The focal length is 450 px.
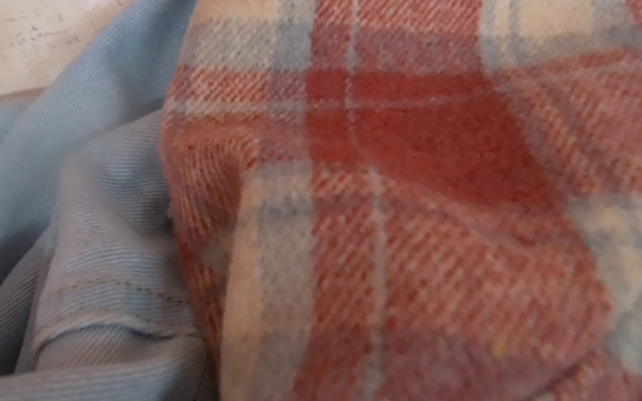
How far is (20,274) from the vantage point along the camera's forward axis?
0.397ft

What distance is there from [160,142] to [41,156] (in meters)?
0.047

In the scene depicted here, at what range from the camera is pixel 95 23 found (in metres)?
0.172

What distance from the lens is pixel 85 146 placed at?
124mm

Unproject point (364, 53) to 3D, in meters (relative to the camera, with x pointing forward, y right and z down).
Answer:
(0.124, 0.011, -0.038)

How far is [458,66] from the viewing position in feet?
0.425

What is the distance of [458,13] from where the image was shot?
13.5 cm

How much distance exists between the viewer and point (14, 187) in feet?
0.414

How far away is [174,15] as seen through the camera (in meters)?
0.146

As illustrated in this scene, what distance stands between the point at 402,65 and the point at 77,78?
0.102 m

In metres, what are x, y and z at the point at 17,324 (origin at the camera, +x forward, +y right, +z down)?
(0.117, -0.086, 0.033)

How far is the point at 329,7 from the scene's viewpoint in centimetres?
12.3

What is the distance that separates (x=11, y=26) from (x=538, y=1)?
192mm

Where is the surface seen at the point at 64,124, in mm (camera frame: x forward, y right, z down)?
(133, -83, -23)

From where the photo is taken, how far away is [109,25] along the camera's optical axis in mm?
139
